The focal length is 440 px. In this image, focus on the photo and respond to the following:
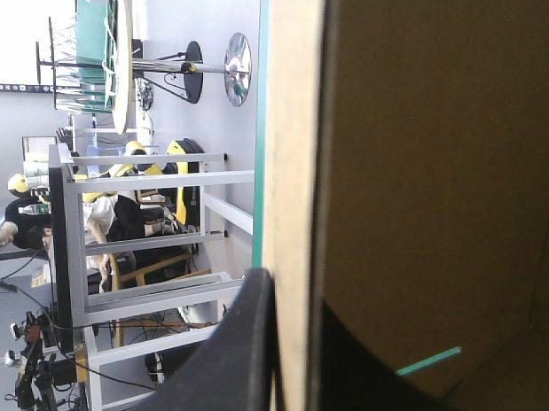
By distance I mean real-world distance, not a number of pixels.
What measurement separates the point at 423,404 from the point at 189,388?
3.3 cm

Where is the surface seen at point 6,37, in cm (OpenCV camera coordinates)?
(-261.1, -164.4, 424.5)

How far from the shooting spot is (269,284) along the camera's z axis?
10.5 centimetres

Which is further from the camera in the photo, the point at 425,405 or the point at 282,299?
the point at 282,299

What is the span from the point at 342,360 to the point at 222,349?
2.1 cm

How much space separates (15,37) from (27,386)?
11.005 feet

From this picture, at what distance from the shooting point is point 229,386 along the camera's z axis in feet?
0.22

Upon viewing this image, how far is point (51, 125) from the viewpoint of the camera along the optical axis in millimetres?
4679

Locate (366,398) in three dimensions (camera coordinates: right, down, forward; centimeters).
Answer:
(1.3, 2.7, 6.3)

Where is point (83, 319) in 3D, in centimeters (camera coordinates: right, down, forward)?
(-83.4, 49.8, 196.3)

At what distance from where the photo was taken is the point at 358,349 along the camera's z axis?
78mm

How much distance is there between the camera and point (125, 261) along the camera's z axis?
3.37m

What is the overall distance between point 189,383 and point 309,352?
21 millimetres

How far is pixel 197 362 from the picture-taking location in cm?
7.6

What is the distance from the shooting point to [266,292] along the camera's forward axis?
0.331 ft

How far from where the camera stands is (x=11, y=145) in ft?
14.98

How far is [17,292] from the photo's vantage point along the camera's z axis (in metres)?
3.91

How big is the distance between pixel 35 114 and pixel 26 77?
382 millimetres
